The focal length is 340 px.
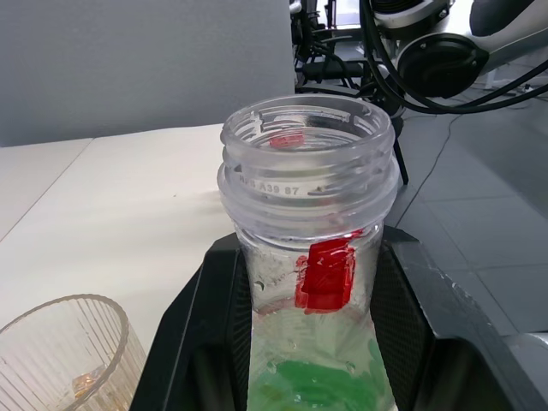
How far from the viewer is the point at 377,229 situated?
0.240ft

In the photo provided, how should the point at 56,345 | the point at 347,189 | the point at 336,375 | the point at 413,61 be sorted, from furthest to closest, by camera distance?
1. the point at 413,61
2. the point at 56,345
3. the point at 336,375
4. the point at 347,189

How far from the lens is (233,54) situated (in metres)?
0.64

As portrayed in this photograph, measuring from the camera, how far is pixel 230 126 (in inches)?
2.84

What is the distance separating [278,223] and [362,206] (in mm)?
17

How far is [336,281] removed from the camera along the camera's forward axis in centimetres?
7.1

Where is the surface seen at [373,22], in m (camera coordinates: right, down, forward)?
(0.083, -0.149, 0.279)

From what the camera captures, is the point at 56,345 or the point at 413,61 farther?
the point at 413,61

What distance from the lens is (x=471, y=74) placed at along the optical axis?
0.899 feet

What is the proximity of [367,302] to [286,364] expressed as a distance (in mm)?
29

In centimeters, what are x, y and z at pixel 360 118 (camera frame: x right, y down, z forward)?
(1.9, -1.9, 7.7)

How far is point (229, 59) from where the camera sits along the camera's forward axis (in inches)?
25.17

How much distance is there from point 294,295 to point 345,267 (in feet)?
0.04

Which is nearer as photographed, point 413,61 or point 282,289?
point 282,289

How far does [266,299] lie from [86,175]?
1.647ft

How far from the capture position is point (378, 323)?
80mm

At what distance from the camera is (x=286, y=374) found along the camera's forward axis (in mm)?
93

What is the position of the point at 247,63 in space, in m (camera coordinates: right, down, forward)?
(-0.051, -0.264, 0.646)

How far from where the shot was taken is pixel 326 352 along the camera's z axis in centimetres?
8.7

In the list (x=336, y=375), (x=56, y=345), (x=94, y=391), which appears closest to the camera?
(x=336, y=375)

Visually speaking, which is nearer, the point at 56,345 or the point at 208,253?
the point at 208,253

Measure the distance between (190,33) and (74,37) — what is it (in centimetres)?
21.8

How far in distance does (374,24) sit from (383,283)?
0.883ft
